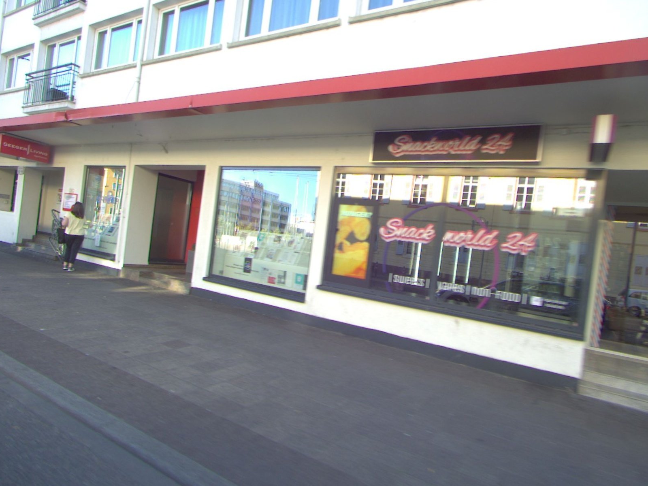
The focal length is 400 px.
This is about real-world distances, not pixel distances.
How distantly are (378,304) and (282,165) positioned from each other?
10.4ft

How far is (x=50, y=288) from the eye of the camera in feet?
25.7

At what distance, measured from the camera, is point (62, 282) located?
866cm

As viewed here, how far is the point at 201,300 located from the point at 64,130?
5.55 metres

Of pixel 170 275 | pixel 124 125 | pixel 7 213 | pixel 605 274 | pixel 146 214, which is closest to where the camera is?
pixel 605 274

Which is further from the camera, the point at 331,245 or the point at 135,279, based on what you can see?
the point at 135,279

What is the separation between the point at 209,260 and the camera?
8.68 meters

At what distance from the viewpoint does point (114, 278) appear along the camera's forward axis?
33.0 feet

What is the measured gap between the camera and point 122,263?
33.7 feet

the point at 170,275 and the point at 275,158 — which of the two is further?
the point at 170,275

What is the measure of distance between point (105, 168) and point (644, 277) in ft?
49.1

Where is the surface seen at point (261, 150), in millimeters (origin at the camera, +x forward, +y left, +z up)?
(8062, 1248, 1781)

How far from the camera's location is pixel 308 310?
7.18m

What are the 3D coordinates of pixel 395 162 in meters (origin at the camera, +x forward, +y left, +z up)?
(6.41, -1.14, 1.23)

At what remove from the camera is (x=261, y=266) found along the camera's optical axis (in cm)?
844

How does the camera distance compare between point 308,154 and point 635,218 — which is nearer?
point 308,154

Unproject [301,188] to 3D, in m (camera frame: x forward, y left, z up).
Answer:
(15.66, 0.87, 2.05)

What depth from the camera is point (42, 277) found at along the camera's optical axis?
893cm

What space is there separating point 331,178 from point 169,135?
4186 mm

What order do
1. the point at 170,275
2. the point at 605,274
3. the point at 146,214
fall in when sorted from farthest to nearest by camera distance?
the point at 146,214 > the point at 170,275 > the point at 605,274

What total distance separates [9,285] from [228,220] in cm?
427

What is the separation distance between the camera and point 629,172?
5000 millimetres

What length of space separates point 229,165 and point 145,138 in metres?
2.58
